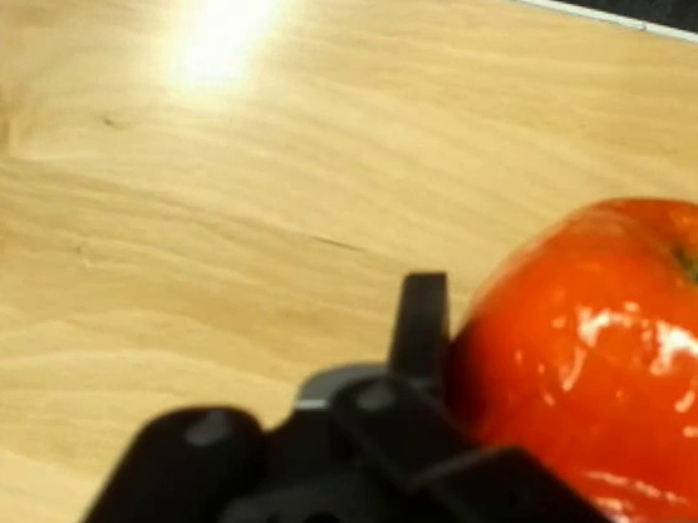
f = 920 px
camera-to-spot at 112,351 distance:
302 mm.
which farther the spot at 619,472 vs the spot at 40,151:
The spot at 40,151.
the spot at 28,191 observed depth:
313 mm.
